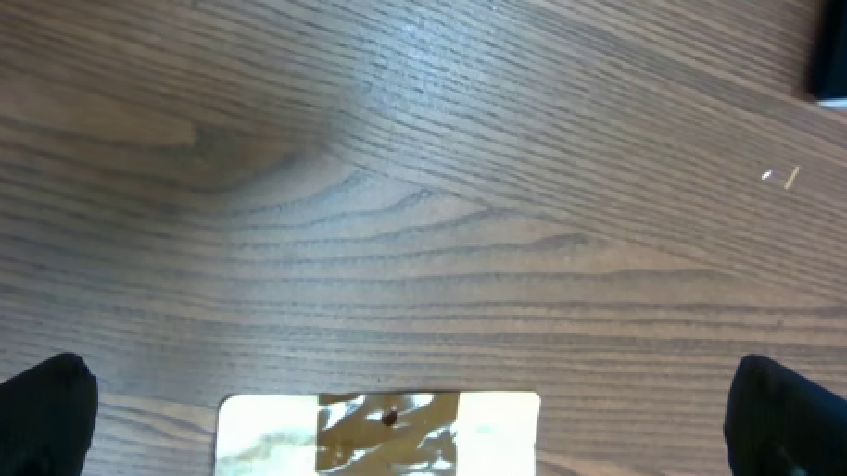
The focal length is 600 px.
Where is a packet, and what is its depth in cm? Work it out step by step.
Location: (412, 449)
Edge pixels: (215, 450), (532, 450)
Size in pixels = 532 - 215 = 317 px
True size ≈ 16.1 cm
Depth = focal length × true size / size in pixels = 600 × 16.1 / 317 = 30.5 cm
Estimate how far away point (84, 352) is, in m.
0.250
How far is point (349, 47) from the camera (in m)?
0.247
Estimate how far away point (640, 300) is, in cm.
31.3
